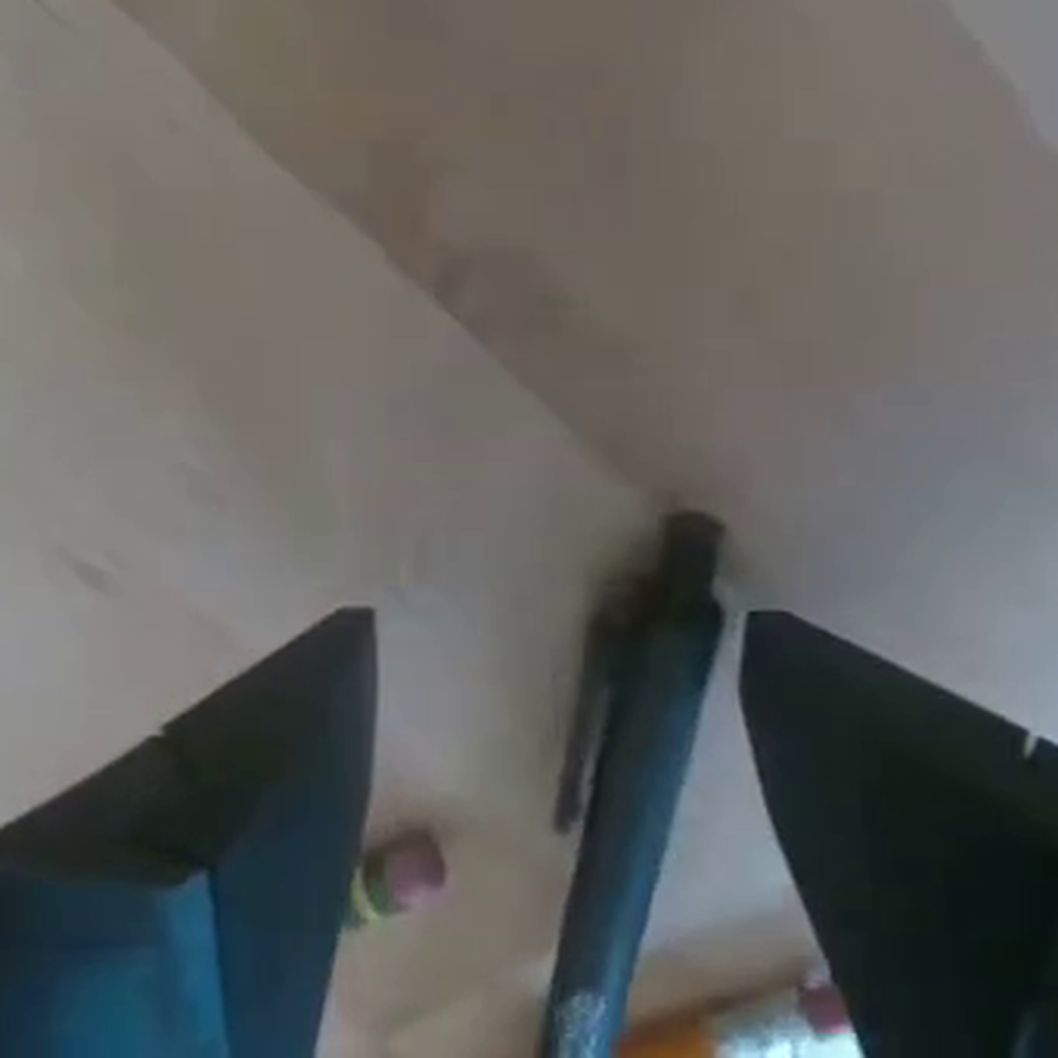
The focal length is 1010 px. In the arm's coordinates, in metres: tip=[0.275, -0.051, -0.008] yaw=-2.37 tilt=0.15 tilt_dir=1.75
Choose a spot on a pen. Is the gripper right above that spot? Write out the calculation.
Pen: pixel (637, 780)
Where the gripper would land: (579, 653)
Gap right in the picture ≈ 0.007 m
Gap up in the picture ≈ -0.013 m
Picture right, in the arm's axes = (cos(yaw), sin(yaw)) = (cos(-2.37), sin(-2.37)) = (-0.717, -0.697)
Picture up, in the arm's axes = (-sin(yaw), cos(yaw)) = (0.697, -0.717)
Move = gap right · picture right + gap up · picture up = 0.007 · (-0.717, -0.697) + (-0.013) · (0.697, -0.717) = (-0.014, 0.004) m
Target = tip + move = (0.275, -0.051) + (-0.014, 0.004) = (0.261, -0.047) m
Distance to move = √((-0.014)² + 0.004²) = 0.015 m
Lined up (within 0.02 m)? 0.015 < 0.02, so yes
